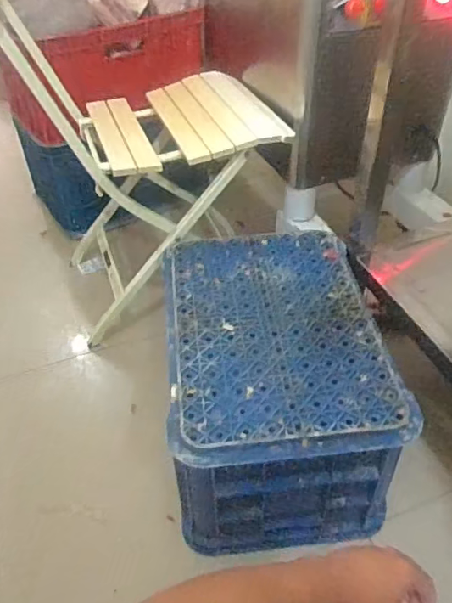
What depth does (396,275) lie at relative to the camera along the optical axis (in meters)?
0.96

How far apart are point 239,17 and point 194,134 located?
0.57m

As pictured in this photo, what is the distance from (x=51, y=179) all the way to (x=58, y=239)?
0.22m

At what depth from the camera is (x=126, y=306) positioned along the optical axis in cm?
126.5

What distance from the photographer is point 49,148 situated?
1.49m

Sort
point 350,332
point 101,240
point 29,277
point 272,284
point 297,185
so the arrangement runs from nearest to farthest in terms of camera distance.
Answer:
1. point 350,332
2. point 272,284
3. point 297,185
4. point 101,240
5. point 29,277

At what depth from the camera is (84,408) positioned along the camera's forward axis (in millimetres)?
1098

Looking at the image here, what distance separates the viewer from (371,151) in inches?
34.16

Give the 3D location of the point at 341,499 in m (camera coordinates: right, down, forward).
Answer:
(0.181, 0.311, 0.798)

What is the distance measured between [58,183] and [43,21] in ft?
1.77

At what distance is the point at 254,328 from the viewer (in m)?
0.84

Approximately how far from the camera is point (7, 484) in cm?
95.3

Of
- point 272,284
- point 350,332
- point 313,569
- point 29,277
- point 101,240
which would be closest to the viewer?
point 313,569

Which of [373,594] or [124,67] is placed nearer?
[373,594]

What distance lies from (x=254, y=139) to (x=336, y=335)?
17.44 inches

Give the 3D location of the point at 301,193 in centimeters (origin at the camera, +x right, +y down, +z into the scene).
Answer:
(17.9, -25.6, 121.5)

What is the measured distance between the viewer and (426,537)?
0.87 meters

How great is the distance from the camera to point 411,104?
115.3 centimetres

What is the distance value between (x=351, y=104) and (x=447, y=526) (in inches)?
32.55

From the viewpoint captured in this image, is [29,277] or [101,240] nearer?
[101,240]

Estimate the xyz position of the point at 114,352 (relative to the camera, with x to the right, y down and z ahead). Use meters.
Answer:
(-0.269, 0.123, 1.226)

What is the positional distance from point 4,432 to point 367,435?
0.70 metres

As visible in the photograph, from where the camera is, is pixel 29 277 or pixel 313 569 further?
pixel 29 277
